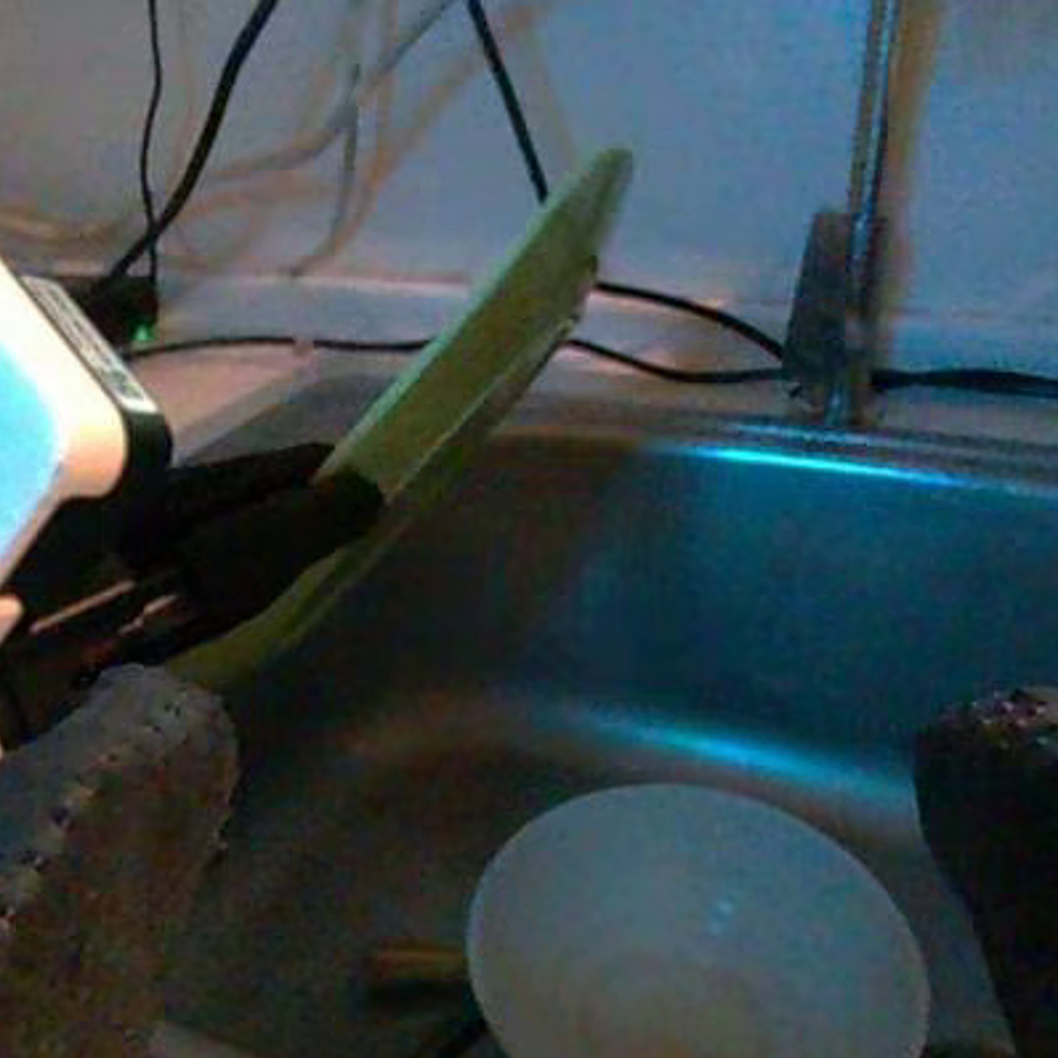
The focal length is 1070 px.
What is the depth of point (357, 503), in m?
0.265
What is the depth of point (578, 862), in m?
0.434
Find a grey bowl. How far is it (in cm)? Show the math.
Position in the image: (697, 974)
Endpoints: (471, 899), (920, 1049)
Size in pixels = √((920 - 471)² + (1049 - 899)²) = 473 px
Actual size ≈ 16.7 cm
Depth = focal length · actual size / size in pixels = 1070 · 16.7 / 473 = 37.8 cm
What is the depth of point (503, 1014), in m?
0.381
